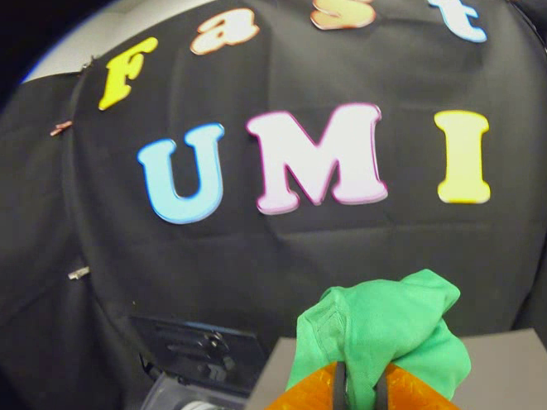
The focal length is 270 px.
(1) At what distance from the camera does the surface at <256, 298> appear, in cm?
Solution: 84.9 cm.
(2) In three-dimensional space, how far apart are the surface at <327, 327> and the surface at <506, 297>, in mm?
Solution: 901 mm.
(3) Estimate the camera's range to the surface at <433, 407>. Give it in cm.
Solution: 5.8 cm.
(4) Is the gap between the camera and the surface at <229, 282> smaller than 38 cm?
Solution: No.
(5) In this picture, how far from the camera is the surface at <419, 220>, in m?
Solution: 0.675 m.
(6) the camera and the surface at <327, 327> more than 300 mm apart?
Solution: No.
